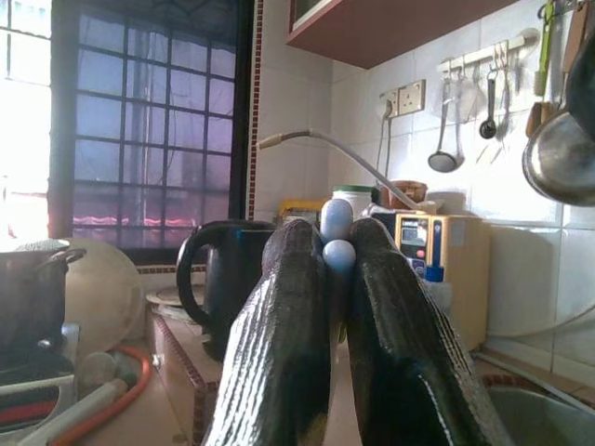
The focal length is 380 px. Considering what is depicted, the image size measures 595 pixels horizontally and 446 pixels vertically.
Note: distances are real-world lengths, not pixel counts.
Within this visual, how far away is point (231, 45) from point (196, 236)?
850 mm

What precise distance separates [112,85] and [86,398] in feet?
2.83

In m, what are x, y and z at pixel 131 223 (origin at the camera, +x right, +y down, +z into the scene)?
(-0.494, 0.015, 1.138)

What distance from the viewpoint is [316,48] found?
1041 mm

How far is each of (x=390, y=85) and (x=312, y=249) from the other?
3.613 ft

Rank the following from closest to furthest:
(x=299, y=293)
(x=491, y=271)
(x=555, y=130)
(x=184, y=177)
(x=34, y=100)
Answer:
(x=299, y=293), (x=555, y=130), (x=491, y=271), (x=34, y=100), (x=184, y=177)

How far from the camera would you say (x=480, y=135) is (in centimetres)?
79.7

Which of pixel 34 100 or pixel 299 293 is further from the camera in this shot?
pixel 34 100

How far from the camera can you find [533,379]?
66.0 centimetres

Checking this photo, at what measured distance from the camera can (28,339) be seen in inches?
27.15

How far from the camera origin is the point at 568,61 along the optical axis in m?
0.67

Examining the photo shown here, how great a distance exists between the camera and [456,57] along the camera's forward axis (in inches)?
35.03

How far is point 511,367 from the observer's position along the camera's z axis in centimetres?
70.9

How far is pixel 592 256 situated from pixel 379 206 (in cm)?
41.1

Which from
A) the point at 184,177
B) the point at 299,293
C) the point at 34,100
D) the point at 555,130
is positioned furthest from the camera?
the point at 184,177

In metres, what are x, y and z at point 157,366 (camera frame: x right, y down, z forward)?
(-0.314, 0.337, 0.858)

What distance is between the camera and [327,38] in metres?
0.98

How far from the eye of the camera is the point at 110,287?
964mm

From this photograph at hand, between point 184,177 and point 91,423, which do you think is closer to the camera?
point 91,423

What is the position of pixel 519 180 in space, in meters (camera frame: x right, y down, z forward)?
(0.451, -0.076, 0.758)

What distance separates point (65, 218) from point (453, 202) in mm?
1021

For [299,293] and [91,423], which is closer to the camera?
[299,293]

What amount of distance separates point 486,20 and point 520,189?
0.39 metres
